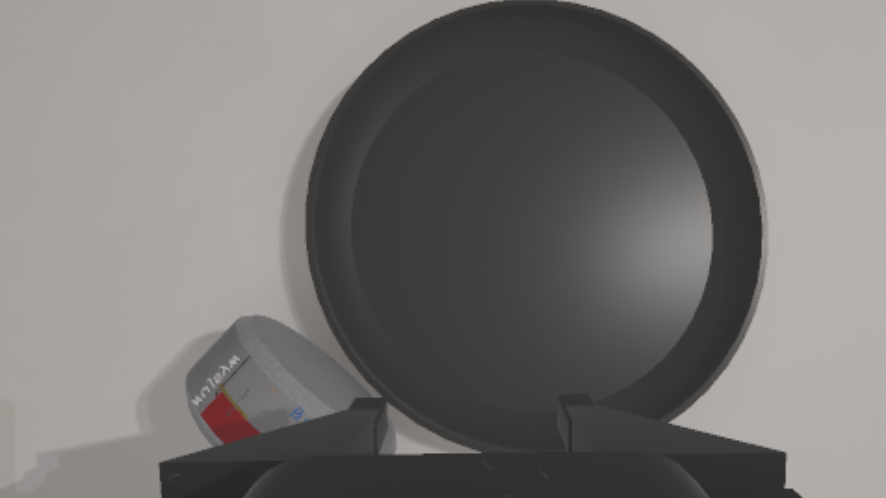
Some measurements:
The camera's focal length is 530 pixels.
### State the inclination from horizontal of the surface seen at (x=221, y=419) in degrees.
Roughly 19°

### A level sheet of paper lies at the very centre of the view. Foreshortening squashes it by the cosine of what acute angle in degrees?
Roughly 8°

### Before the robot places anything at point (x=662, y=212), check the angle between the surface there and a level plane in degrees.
Roughly 0°

